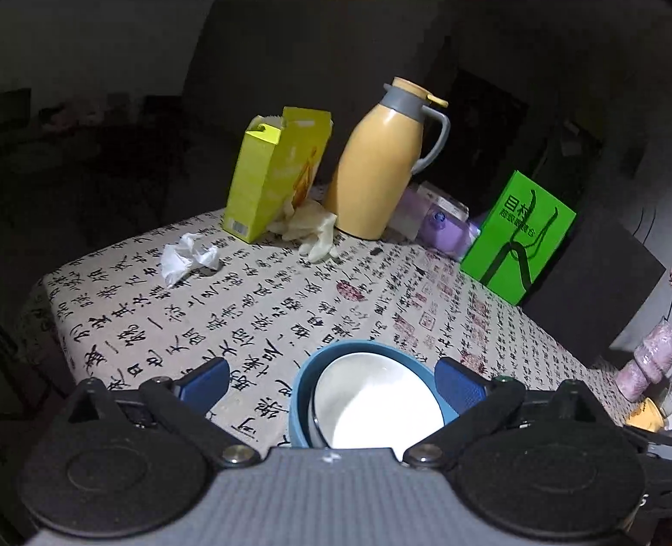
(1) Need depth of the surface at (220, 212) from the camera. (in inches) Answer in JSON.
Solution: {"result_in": 19.9}
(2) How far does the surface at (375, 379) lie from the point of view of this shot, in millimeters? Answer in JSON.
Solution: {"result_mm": 269}
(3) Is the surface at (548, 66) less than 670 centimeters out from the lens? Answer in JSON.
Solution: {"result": true}
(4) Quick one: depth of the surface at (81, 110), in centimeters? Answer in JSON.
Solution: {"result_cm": 115.9}
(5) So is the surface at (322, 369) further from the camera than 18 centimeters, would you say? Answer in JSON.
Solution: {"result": true}
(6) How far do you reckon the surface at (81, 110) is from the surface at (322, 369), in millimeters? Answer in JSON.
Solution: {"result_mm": 1903}
